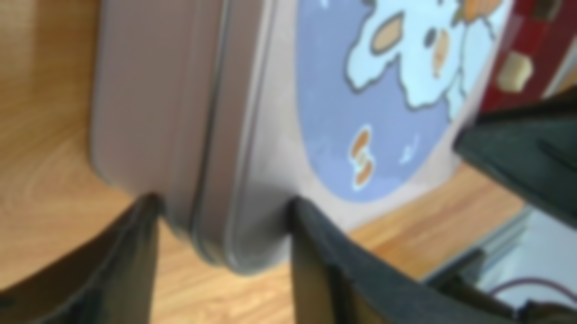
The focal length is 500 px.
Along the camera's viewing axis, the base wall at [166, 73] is 12.9 centimetres out.
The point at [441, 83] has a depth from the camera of 20.8 centimetres.
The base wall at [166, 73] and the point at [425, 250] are 39.5 centimetres apart.
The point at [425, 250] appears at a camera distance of 47.8 centimetres.
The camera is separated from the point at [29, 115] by 14.4 centimetres.
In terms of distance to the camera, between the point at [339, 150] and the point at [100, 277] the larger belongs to the point at [339, 150].
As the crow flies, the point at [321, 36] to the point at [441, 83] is 9.3 centimetres.
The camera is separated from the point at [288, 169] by 13.8 centimetres.
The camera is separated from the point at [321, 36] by 13.1 centimetres.
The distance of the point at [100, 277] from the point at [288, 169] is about 6.6 centimetres.
